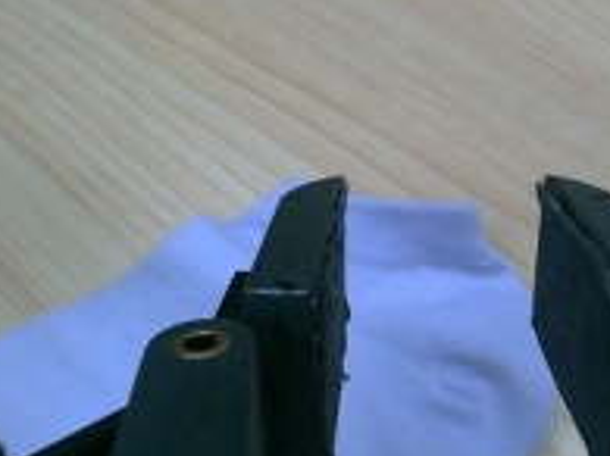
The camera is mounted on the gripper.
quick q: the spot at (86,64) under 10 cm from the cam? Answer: no
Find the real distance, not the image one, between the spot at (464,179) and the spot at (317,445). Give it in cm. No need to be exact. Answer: 13 cm
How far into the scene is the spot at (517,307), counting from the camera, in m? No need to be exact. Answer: 0.16 m
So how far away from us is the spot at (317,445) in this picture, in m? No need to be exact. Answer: 0.08 m
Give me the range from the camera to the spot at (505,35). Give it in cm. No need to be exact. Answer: 22 cm
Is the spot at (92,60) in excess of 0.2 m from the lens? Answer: yes
